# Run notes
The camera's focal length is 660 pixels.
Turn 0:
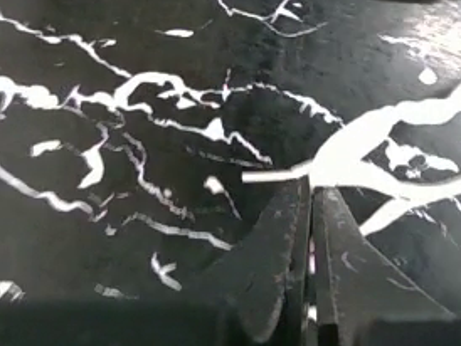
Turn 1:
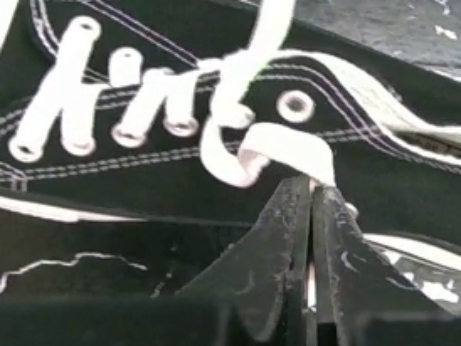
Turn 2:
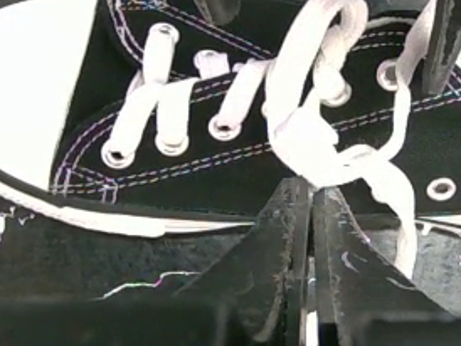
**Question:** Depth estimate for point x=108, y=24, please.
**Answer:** About 211 millimeters.

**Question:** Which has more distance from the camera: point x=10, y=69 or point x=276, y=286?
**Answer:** Point x=10, y=69.

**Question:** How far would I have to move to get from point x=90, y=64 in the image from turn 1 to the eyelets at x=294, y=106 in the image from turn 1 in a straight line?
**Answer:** About 69 millimeters.

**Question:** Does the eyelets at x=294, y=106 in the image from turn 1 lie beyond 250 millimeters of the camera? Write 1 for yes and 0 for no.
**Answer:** 0

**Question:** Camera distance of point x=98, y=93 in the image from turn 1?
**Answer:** About 196 millimeters.

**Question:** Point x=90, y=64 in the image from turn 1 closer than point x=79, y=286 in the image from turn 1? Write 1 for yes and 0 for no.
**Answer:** 1

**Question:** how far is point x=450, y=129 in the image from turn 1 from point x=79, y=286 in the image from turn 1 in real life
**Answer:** About 146 millimeters.

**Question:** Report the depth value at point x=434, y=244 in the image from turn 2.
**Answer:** About 235 millimeters.

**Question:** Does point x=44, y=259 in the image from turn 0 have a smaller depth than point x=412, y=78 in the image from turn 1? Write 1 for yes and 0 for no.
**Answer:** 0

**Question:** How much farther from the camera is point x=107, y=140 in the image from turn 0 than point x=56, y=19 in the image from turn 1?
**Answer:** 48 millimeters.

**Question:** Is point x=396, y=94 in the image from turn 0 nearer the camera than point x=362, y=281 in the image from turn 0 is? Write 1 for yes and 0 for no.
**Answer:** 0

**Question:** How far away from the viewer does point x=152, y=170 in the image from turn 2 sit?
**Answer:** About 205 millimeters.

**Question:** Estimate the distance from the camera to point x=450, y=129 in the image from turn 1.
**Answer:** About 187 millimeters.

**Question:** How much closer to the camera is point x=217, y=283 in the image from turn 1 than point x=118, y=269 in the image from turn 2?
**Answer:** 152 millimeters.

